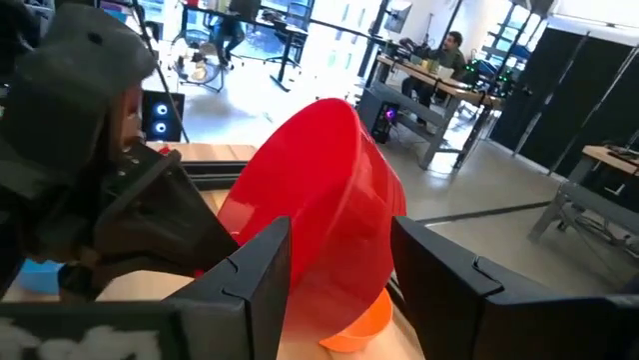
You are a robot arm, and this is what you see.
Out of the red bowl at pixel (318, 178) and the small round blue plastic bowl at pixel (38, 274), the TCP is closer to the red bowl.
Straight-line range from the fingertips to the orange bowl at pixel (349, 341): 12 inches.
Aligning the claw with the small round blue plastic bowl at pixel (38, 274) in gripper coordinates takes 12 inches to the left and 6 inches down.
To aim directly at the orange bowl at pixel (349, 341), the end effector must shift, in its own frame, down.
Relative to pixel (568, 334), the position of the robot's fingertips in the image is higher.
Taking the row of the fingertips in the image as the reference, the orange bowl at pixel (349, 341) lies below it.
